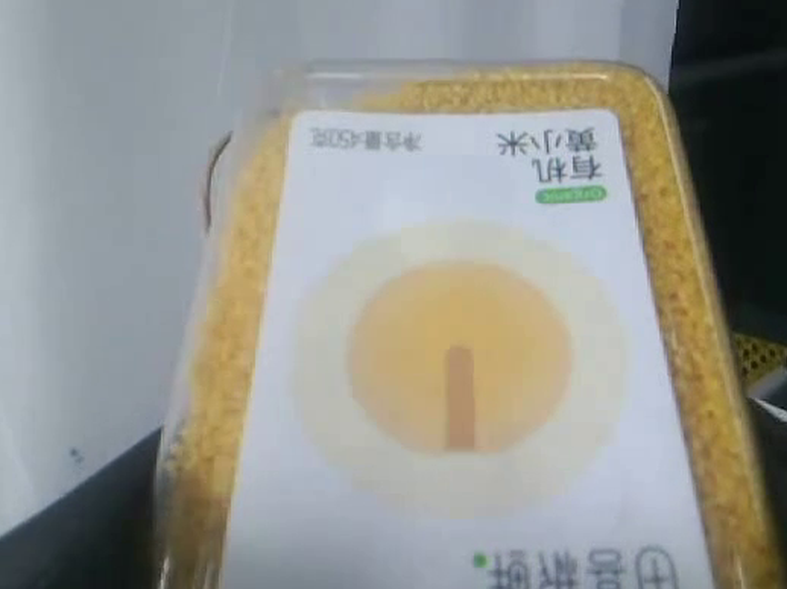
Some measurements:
Specify the displacement of the fingertips to the yellow grain bottle, resolved along the gripper's left-right, up-down and forward-back axes. I need it in inches. Spell it out. -> Right: zero inches; up: one inch; back: one inch
